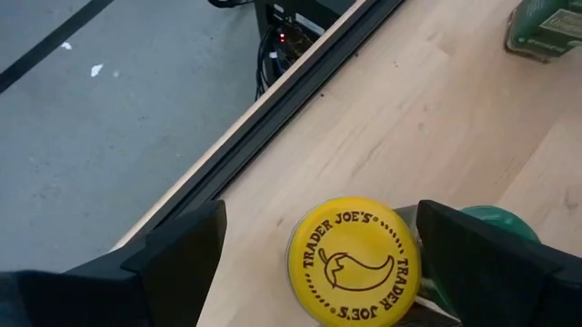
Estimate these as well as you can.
**Question:** Moving straight from the camera at a steady speed, which of the green-lidded jar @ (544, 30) or the yellow lid would be reached later?
A: the green-lidded jar B: the yellow lid
**Answer:** A

**Question:** Would the green-lidded jar have a bigger row number than the yellow lid in an image array where row 0 is the top?
A: no B: yes
**Answer:** A

**Question:** If objects in the photo were listed from top to bottom, which of the yellow lid or the green-lidded jar would come earlier?
A: the yellow lid B: the green-lidded jar
**Answer:** B

**Question:** Quick one: tapping the yellow lid to move it nearer the green-lidded jar. left or right side, as seen in the image?
A: left B: right
**Answer:** A

**Question:** To make the yellow lid's bounding box enclose the green-lidded jar as well, do you extend it on the left or right side?
A: left B: right
**Answer:** B

**Question:** To get the green-lidded jar sharp after focusing on the yellow lid, would the focus have to move farther out?
A: yes B: no
**Answer:** A

